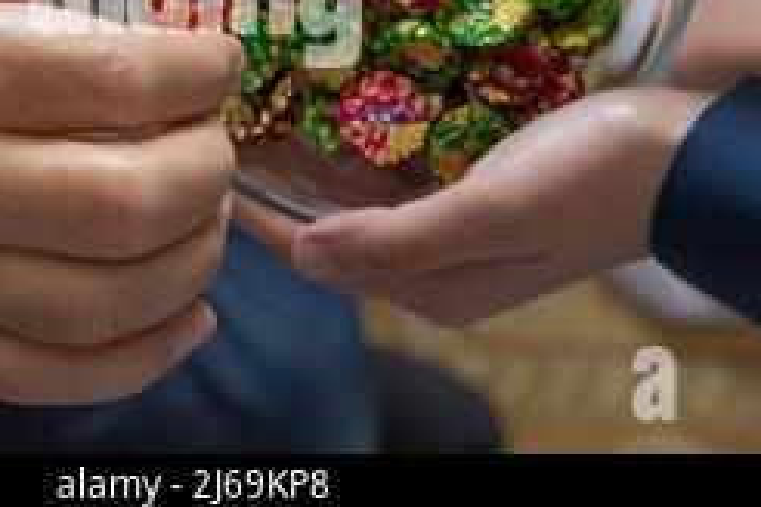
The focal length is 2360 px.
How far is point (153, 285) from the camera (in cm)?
64.4
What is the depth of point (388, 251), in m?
0.757
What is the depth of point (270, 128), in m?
0.774
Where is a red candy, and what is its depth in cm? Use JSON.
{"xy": [388, 119], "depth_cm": 76.6}
